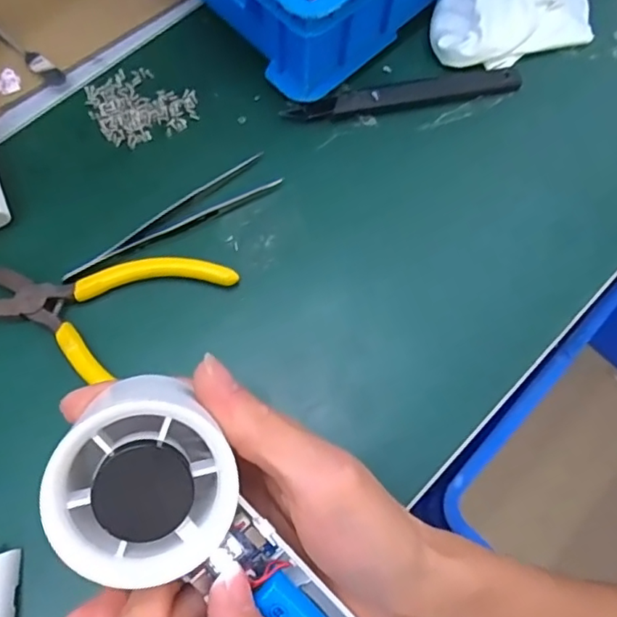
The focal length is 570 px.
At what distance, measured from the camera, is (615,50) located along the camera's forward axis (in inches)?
14.19

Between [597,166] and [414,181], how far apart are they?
0.112m

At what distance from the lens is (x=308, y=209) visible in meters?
0.318

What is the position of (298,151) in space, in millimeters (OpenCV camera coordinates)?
(-6, -90, 328)

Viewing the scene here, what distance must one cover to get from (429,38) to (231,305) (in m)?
0.212

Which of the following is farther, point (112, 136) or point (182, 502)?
point (112, 136)

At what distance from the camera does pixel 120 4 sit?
1.191 feet

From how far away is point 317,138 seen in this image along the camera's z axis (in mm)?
332

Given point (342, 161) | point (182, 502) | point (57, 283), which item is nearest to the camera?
point (182, 502)

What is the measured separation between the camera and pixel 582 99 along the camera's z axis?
35.0 centimetres

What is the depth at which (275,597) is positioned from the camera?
202 millimetres

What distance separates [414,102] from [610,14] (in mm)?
146

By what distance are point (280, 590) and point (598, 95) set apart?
333 millimetres

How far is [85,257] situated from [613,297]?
60.0 centimetres

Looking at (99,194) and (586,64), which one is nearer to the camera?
(99,194)

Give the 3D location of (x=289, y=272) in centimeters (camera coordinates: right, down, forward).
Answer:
(-1.0, -1.9, 30.5)

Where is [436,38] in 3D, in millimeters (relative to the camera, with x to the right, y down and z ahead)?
(78, -165, 348)

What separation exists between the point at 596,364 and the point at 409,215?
2.743ft

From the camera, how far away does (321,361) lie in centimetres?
29.1

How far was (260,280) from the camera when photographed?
0.304 m

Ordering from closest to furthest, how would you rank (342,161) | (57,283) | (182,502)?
(182,502), (57,283), (342,161)

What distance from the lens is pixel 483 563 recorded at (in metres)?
0.231

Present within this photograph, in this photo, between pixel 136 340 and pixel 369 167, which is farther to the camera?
pixel 369 167
